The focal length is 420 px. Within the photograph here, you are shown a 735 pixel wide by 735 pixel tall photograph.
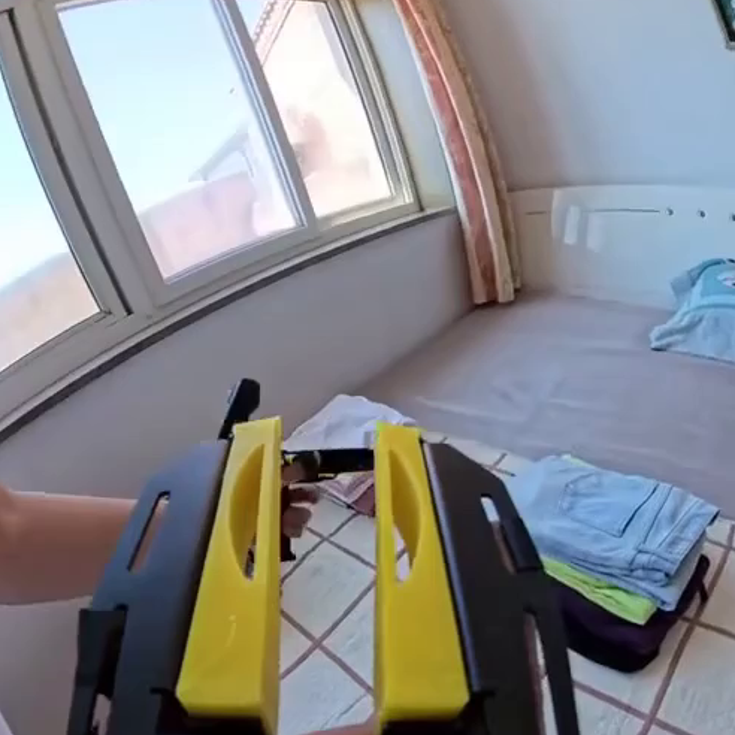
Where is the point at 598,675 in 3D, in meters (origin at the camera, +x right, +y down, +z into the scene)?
(0.369, 0.433, 0.462)

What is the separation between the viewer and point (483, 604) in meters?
0.066

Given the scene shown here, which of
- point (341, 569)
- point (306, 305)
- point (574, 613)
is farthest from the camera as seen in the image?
point (306, 305)

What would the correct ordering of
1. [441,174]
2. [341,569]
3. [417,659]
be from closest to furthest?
[417,659]
[341,569]
[441,174]

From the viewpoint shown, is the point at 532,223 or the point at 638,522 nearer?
the point at 638,522

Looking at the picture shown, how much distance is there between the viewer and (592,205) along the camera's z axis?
191.5 centimetres

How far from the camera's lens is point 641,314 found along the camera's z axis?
1.758 metres

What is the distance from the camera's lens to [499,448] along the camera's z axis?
1.125 meters

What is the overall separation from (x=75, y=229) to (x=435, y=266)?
59.41 inches

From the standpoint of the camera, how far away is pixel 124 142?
123.6cm

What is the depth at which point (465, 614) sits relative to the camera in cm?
6.5

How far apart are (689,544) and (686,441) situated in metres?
0.573

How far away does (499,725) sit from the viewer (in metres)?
0.046

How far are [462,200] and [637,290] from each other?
0.951 meters

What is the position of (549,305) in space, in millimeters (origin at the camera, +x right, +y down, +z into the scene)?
(908, -343, 2052)

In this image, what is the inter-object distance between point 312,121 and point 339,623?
2.003 metres

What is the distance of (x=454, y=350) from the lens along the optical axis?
70.94 inches

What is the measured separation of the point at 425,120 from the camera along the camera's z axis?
2037mm

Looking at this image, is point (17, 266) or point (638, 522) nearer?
point (638, 522)

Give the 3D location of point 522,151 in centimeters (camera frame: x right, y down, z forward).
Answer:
(79.8, -115.6, 204.2)

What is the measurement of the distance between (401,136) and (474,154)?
465mm

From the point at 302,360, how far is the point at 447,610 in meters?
1.449

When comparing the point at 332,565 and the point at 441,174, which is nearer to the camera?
the point at 332,565
